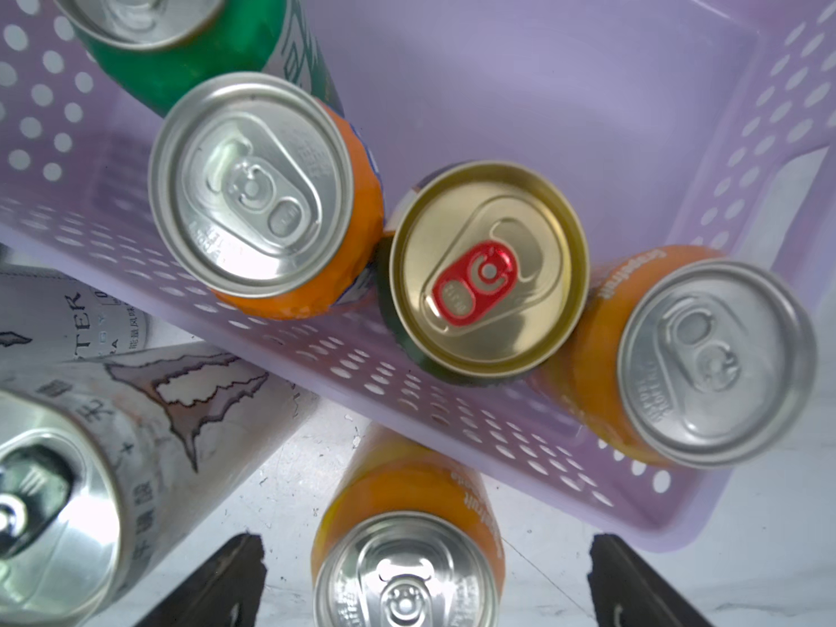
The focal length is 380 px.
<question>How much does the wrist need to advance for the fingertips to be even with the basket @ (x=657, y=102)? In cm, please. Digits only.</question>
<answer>17</answer>
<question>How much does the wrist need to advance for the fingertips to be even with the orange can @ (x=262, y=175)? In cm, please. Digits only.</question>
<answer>4</answer>
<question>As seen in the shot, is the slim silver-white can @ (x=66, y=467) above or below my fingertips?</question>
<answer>above</answer>
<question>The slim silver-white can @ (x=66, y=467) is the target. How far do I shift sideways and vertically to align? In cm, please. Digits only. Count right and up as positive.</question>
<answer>-7, +3</answer>
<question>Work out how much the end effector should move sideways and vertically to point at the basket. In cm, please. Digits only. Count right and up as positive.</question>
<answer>+12, +10</answer>
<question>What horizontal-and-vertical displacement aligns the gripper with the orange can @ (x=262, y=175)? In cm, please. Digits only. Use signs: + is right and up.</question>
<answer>-4, +8</answer>
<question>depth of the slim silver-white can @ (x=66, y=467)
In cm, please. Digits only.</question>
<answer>8</answer>
